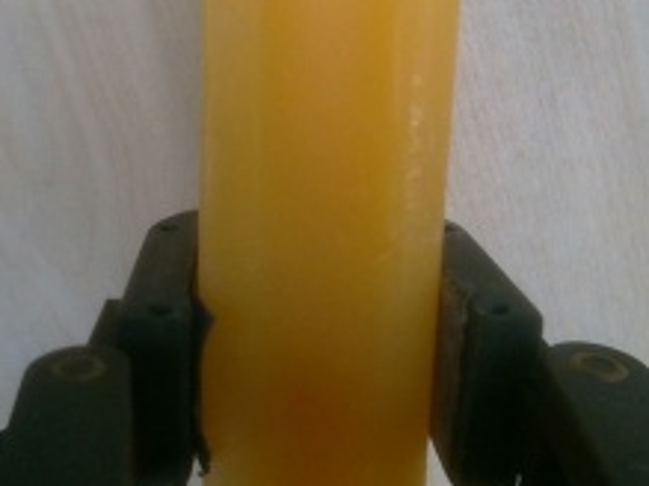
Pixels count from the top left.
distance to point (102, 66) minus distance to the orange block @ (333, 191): 0.069 metres
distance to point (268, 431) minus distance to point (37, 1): -0.058 metres
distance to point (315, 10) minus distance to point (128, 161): -0.078 metres
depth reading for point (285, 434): 0.070 metres
